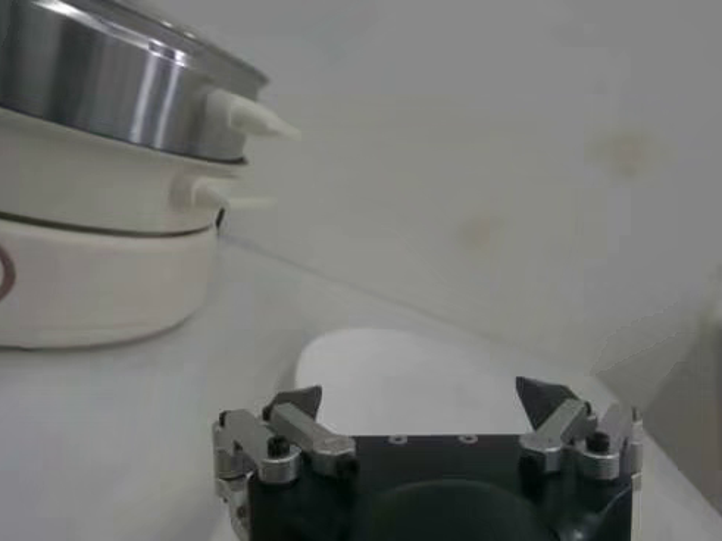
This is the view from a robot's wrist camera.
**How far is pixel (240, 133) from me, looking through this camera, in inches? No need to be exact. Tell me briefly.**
The distance from the camera to pixel (240, 133) is 15 inches.

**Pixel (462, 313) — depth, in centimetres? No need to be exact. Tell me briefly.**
Pixel (462, 313) is at a depth of 72 centimetres.

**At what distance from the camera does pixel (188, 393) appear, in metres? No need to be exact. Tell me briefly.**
Pixel (188, 393) lies at roughly 0.35 metres from the camera.

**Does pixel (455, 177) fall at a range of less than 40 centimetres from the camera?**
no

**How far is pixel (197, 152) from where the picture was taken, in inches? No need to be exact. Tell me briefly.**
Along the camera's viewing axis, pixel (197, 152) is 13 inches out.

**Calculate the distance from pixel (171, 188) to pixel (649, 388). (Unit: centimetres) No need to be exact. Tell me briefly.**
The straight-line distance between pixel (171, 188) and pixel (649, 388) is 73 centimetres.

